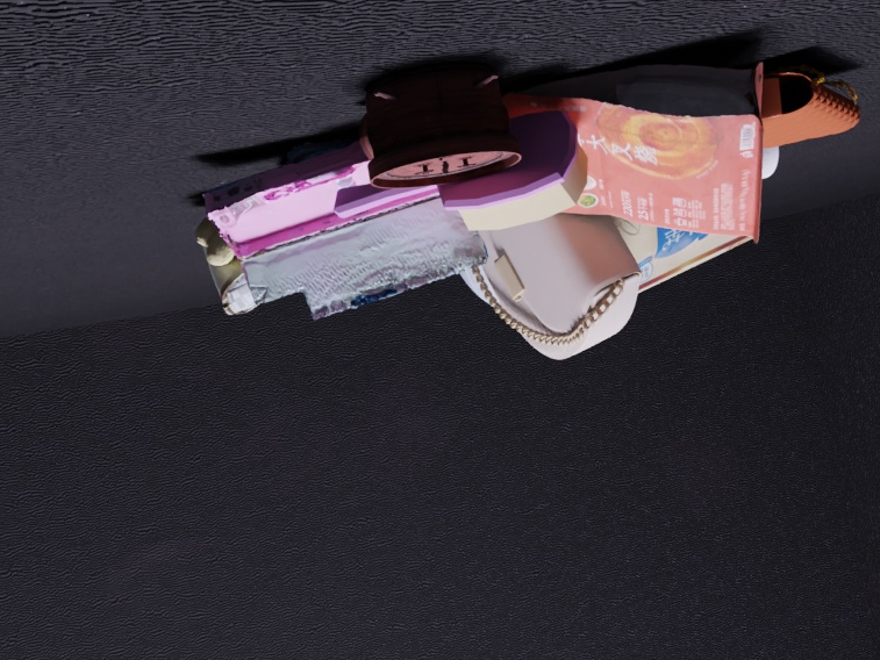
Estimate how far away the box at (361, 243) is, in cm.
99.7
